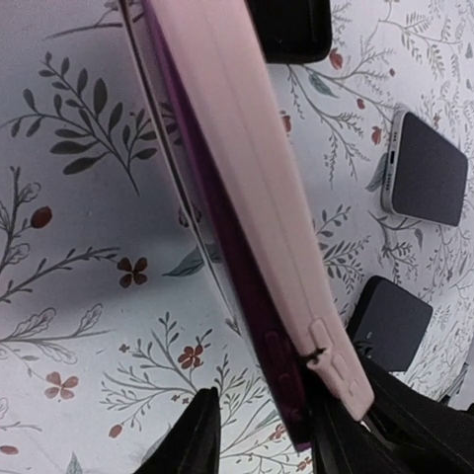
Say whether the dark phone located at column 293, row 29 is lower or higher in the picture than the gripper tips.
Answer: In the picture, the dark phone located at column 293, row 29 appears higher than the gripper tips.
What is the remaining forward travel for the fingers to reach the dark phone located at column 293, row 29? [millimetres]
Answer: Counting only the direction the gripper points, the dark phone located at column 293, row 29 is ahead of the jaw tips by 94 mm.
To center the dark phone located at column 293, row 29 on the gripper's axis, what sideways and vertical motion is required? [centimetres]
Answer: To center the dark phone located at column 293, row 29 on the tool axis, the gripper moves 1.3 cm right and 11.2 cm up.
